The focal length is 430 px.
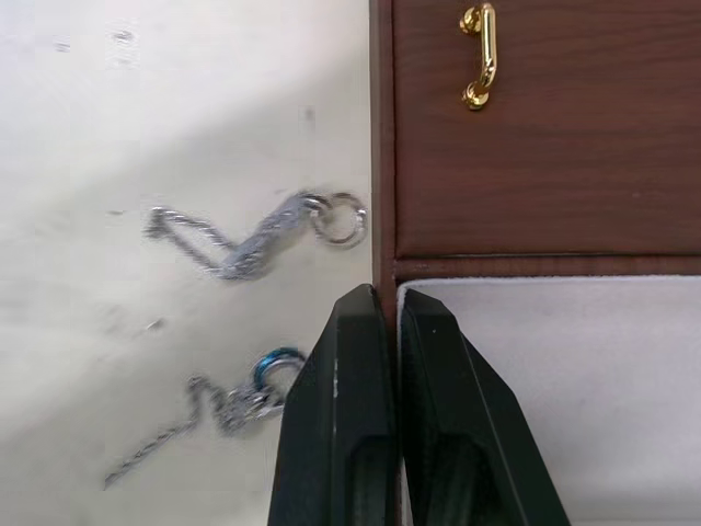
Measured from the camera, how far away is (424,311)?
0.273ft

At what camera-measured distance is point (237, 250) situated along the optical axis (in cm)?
15.0

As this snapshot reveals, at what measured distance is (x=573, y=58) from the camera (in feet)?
0.296

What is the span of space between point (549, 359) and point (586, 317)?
0.042ft

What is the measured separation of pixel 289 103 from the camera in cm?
15.5

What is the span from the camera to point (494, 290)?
96mm

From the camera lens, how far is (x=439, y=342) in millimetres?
74

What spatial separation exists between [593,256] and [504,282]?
0.72 inches

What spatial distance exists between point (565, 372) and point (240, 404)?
4.07 inches

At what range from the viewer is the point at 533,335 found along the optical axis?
0.322 ft

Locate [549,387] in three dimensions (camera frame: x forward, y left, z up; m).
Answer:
(0.101, -0.048, -0.030)

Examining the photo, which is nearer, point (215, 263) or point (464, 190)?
point (464, 190)

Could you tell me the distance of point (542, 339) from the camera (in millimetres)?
98

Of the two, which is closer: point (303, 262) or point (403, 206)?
point (403, 206)

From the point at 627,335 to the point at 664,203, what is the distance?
1.22 inches

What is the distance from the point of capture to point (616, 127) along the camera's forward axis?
90 mm

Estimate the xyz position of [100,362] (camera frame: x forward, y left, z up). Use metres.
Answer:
(0.145, 0.084, -0.034)

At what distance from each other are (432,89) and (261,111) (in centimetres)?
8.5

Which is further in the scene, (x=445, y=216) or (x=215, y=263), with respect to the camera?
(x=215, y=263)

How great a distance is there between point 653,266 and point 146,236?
14.6 centimetres

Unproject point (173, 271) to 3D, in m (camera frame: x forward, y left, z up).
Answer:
(0.148, 0.061, -0.003)
